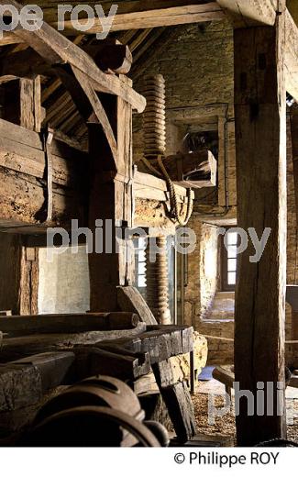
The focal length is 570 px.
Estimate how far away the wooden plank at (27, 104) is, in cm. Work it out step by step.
Opposite edges: (26, 78), (26, 128)
Actual span ≈ 31.9 cm
Span in pixels = 128 - 78 = 50 px
Distance from the camera = focal length * actual span / span in pixels = 570 * 31.9 / 50 = 363.7 cm
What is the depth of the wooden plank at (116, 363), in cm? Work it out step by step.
Opposite edges: (75, 359), (150, 367)
Actual span ≈ 30.7 cm
Span in pixels = sqrt((150 - 75)^2 + (367 - 359)^2) = 75 px
Distance from the camera = focal length * actual span / span in pixels = 570 * 30.7 / 75 = 233.3 cm
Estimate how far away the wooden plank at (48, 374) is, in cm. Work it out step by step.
Opposite edges: (13, 364), (71, 364)
Actual span ≈ 22.5 cm
Span in pixels = 71 - 13 = 58 px
Distance from the camera = focal length * actual span / span in pixels = 570 * 22.5 / 58 = 221.1 cm
